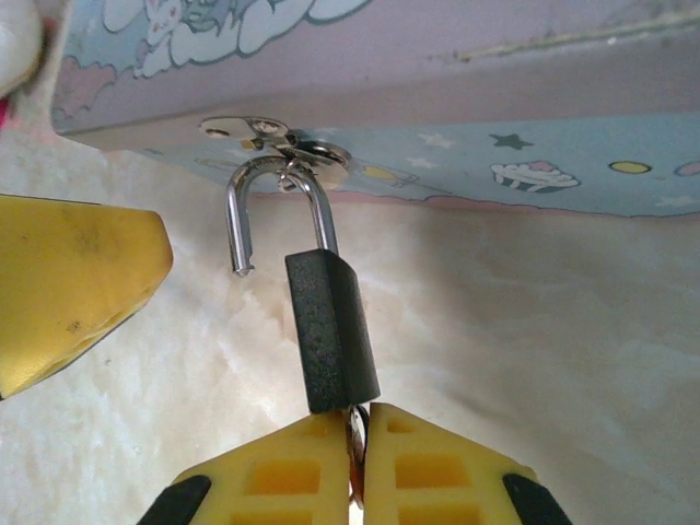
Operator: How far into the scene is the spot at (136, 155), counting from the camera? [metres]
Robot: approximately 0.257m
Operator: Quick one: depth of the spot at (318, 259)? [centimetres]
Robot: approximately 7.9cm
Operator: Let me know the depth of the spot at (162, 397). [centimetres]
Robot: approximately 20.0cm
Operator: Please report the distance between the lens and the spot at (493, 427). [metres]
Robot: approximately 0.110m
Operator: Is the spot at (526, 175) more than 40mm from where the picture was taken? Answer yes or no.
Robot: yes
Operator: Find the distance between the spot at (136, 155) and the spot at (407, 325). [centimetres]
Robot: approximately 21.1cm
